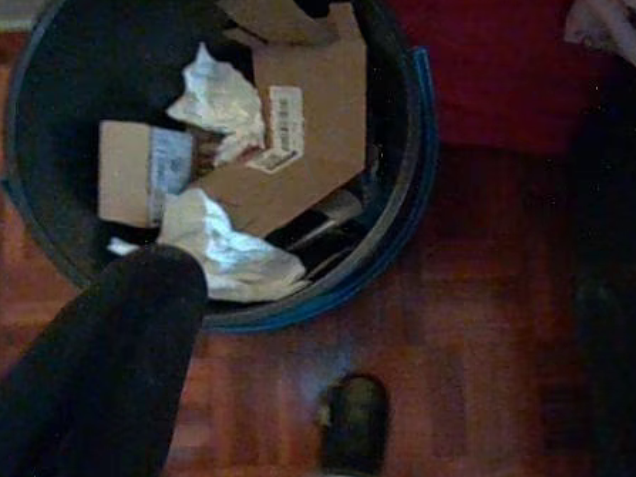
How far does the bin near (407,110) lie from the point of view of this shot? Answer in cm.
39.2 centimetres

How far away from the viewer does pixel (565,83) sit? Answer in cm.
52.3 centimetres

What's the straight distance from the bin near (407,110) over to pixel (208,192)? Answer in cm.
20.8 centimetres

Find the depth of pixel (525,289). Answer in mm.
643 millimetres

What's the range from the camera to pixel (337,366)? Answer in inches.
25.4 inches

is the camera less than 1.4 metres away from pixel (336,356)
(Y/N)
Y

